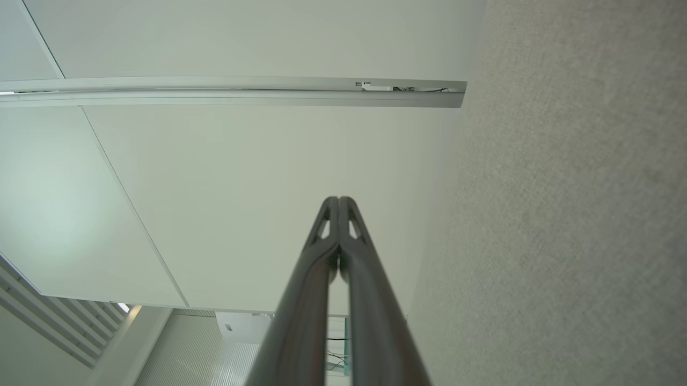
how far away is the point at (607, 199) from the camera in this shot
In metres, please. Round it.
0.14 m.
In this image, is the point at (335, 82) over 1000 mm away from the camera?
No.
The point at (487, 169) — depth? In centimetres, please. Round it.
26 cm.
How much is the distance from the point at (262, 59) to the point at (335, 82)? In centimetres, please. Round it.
18 cm.
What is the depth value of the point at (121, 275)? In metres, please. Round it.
1.22 m.
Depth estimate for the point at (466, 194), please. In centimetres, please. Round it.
31 cm.
